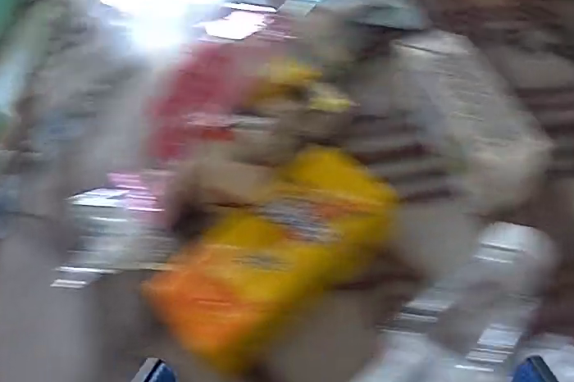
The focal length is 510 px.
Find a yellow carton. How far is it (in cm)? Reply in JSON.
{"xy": [268, 257], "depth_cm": 25.9}
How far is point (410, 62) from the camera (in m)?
0.313
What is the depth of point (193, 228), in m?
0.323
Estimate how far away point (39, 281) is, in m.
0.320
